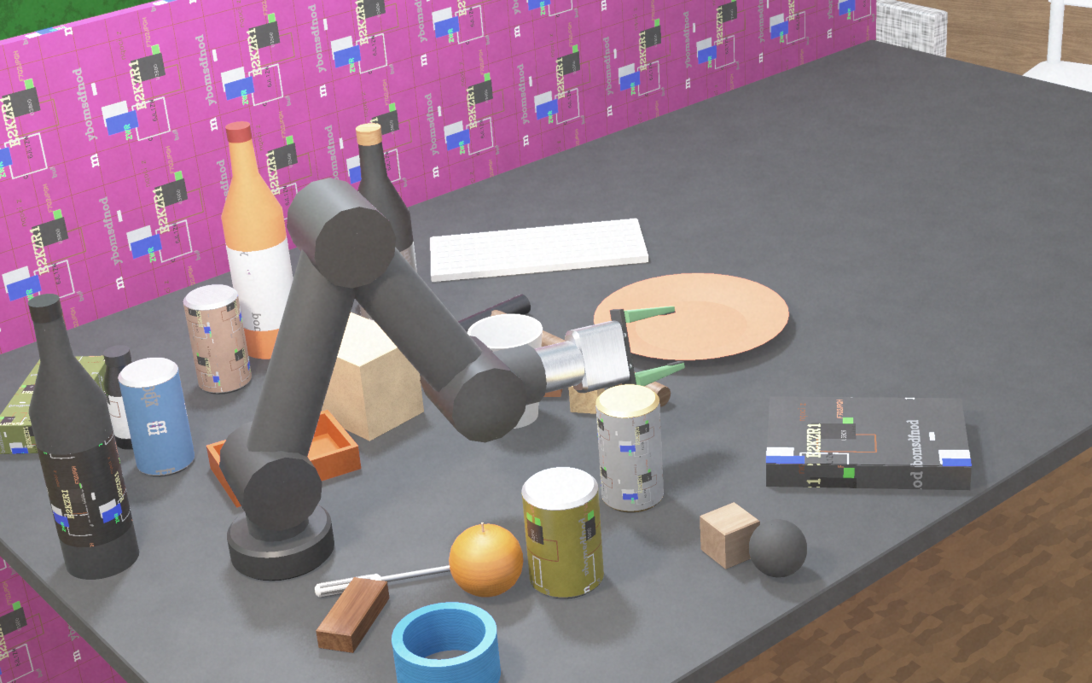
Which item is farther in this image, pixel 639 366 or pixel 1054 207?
pixel 1054 207

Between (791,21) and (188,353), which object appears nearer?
(188,353)

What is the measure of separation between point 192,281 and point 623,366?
81.8 centimetres

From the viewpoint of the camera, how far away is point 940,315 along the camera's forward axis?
212.2cm

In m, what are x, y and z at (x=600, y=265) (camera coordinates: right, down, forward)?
(0.075, -0.106, 2.321)

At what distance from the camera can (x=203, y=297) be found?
203.4 centimetres

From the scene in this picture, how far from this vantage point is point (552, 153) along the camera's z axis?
8.938 feet

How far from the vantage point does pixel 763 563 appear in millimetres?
1622

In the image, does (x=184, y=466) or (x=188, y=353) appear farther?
(x=188, y=353)

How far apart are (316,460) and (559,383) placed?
0.30 m

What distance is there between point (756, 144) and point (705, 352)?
73.5 cm

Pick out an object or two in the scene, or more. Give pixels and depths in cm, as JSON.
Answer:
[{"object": "screwdriver", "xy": [343, 583], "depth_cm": 166.7}]

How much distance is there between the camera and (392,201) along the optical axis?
2028 mm

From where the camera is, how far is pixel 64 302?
2.25 meters

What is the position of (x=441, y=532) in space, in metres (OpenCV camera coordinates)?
(-0.110, 0.200, 1.760)

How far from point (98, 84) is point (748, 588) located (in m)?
1.11

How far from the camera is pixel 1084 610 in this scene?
2.67 metres

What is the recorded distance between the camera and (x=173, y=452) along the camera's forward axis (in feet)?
6.20
